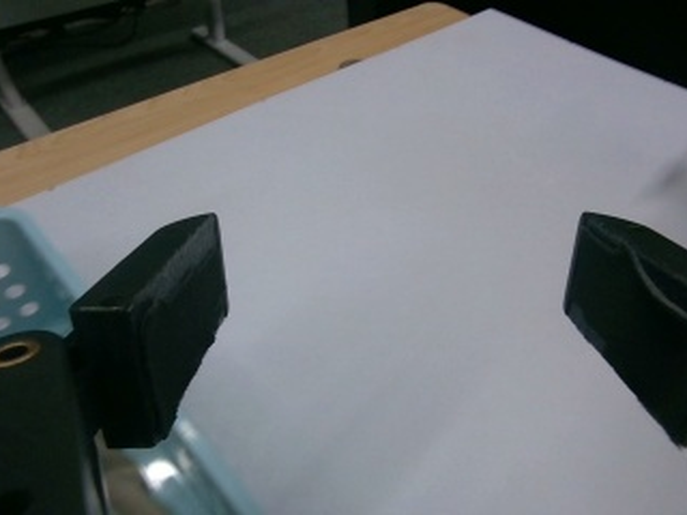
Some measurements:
What's the depth of the point at (411, 361) in this frame? Tell me briefly. Approximately 28.3 centimeters.
Can you tell me whether the point at (310, 359) or the point at (413, 89) is closer to the camera? Tell me briefly. The point at (310, 359) is in front.
Quick one: depth of the point at (147, 204)? Tell me briefly. Close to 35.9 centimeters.
Give me the depth of the point at (125, 383). Tell me briefly. About 7.1 centimeters.
